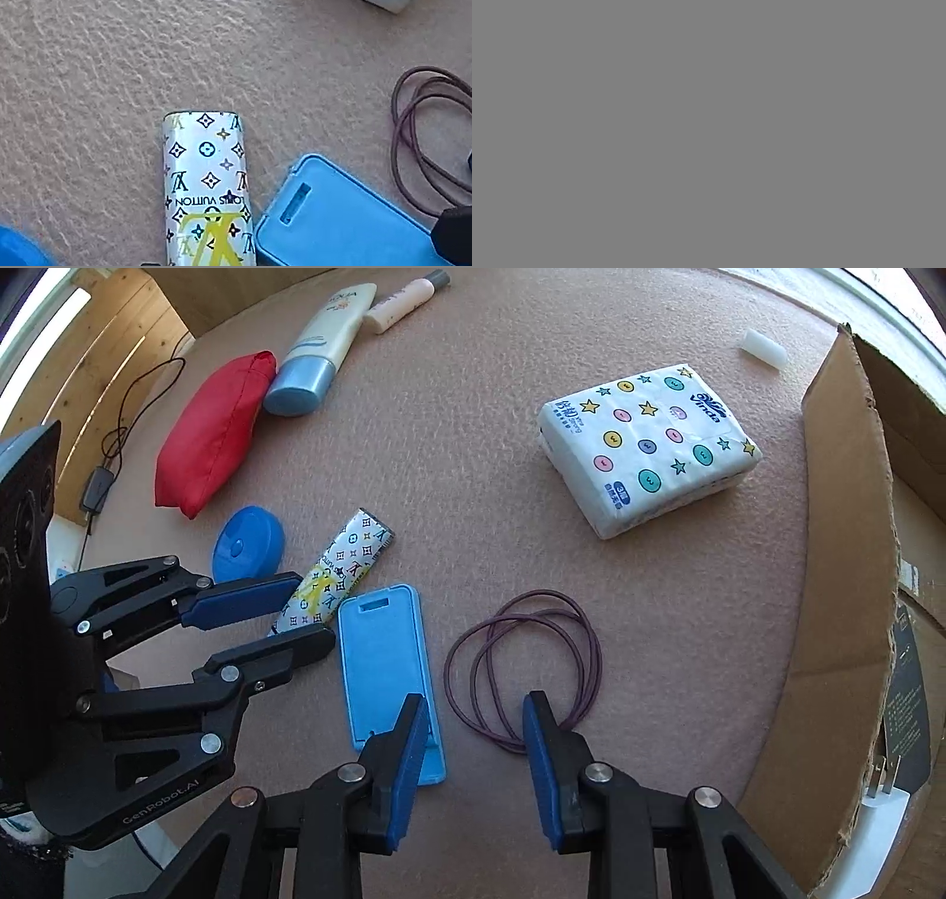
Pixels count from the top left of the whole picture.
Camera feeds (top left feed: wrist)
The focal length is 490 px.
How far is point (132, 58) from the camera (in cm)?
15.6
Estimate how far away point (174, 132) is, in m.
0.136
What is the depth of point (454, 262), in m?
0.130
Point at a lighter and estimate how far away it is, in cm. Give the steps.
Location: (211, 239)
Edge pixels: (168, 264), (255, 259)
Span in pixels = sqrt((255 - 168)**2 + (264 - 259)**2) = 87 px
Real span ~ 2.2 cm
Depth = focal length * real span / span in pixels = 490 * 2.2 / 87 = 12.4 cm
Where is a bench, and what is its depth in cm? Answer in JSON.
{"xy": [96, 24], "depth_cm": 15.9}
